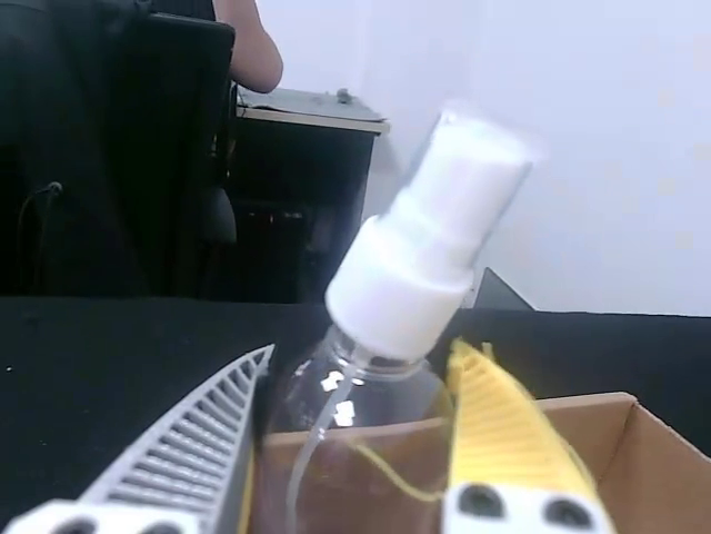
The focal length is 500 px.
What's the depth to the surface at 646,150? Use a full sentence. The surface at 646,150 lies at roughly 0.867 meters from the camera.
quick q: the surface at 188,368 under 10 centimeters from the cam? No
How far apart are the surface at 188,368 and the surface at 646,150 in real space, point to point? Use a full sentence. The vector from the surface at 188,368 to the surface at 646,150 has a length of 0.883 meters.
